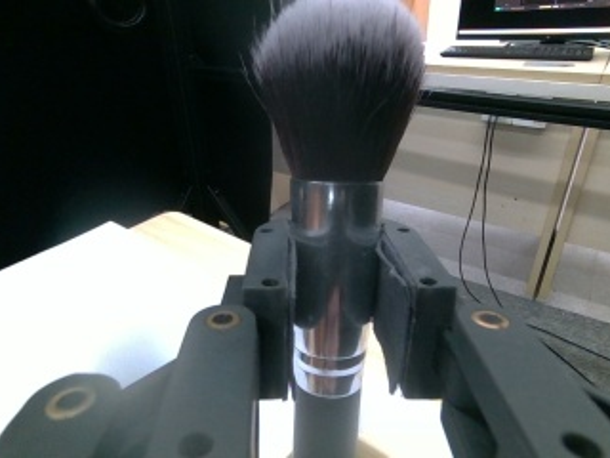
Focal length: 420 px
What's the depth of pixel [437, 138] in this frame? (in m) Around 1.34 meters
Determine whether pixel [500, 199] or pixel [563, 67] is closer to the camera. Pixel [563, 67]
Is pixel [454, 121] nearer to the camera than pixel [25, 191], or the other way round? Pixel [25, 191]
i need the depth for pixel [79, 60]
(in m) Around 1.10 meters
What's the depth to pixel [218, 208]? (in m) Around 1.55 meters
